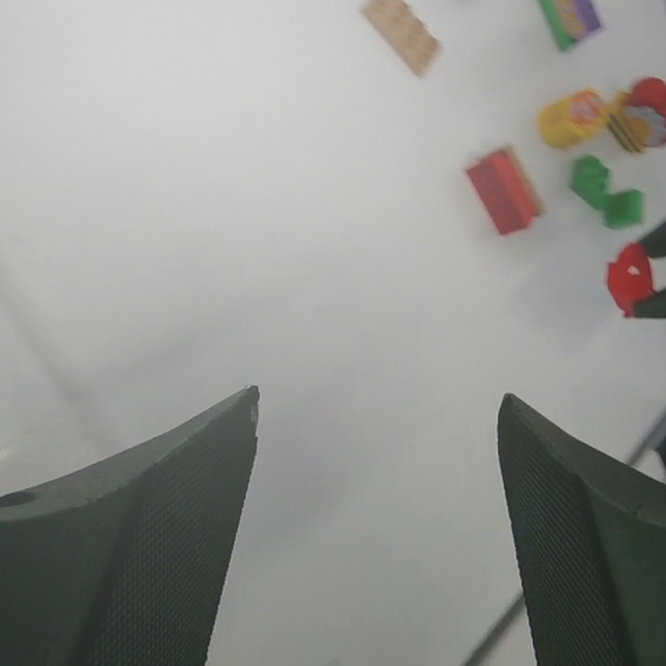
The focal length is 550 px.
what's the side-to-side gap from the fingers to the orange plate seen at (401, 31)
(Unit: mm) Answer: right: 5 mm
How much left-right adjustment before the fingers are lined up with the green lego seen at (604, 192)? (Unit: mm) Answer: right: 199 mm
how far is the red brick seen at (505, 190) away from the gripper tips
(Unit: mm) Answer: approx. 313 mm
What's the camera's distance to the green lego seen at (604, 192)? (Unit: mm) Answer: approx. 515 mm
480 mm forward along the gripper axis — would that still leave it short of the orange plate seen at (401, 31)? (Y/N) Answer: N
